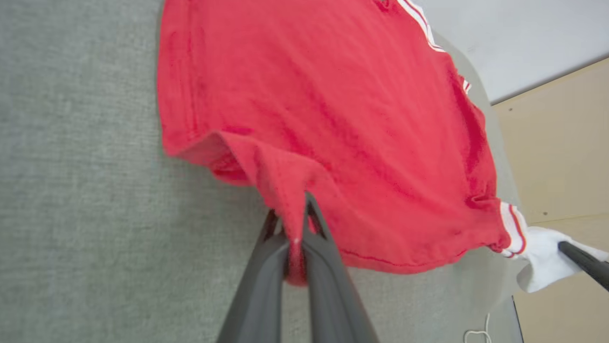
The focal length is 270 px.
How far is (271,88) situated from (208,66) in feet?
0.137

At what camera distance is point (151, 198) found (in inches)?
4.54

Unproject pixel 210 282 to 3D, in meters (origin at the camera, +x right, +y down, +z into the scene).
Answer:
(-0.045, 0.053, 0.126)

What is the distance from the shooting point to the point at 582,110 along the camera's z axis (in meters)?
1.081

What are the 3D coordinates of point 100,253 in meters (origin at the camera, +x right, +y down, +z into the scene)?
(-0.081, 0.033, 0.100)

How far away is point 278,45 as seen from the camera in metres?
0.182

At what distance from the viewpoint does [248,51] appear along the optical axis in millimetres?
166

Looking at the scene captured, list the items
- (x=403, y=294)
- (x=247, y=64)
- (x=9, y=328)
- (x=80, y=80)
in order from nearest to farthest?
(x=9, y=328), (x=80, y=80), (x=247, y=64), (x=403, y=294)

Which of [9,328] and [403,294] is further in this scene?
[403,294]

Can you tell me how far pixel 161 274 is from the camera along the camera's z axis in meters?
0.113

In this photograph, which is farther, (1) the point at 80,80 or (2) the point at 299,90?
(2) the point at 299,90

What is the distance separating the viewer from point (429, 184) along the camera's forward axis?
25.7cm

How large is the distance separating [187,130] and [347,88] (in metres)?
0.135

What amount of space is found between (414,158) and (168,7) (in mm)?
226

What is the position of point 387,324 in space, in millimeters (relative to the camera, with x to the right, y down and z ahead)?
(60, 111, 198)

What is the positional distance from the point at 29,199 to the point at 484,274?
39.5 centimetres

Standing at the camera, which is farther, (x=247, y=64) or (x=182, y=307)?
(x=247, y=64)

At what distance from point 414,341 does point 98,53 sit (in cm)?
27.9

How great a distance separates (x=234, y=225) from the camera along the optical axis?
13.8 cm

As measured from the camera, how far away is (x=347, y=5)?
253 millimetres

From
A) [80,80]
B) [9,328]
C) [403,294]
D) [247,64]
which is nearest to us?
[9,328]

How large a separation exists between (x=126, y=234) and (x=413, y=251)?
194mm

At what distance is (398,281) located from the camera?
214 millimetres
